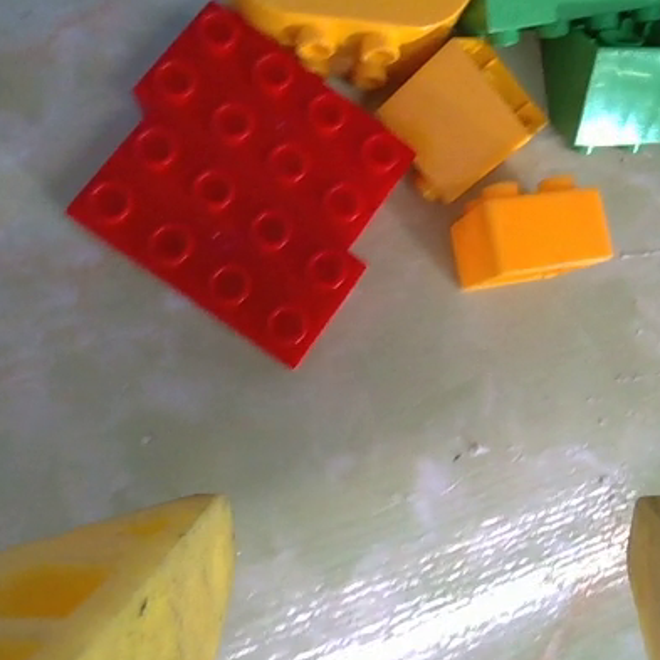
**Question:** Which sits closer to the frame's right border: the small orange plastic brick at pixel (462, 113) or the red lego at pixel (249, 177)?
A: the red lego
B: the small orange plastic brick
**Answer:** B: the small orange plastic brick

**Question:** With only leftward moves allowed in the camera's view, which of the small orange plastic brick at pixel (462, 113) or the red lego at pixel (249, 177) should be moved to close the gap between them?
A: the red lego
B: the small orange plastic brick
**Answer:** B: the small orange plastic brick

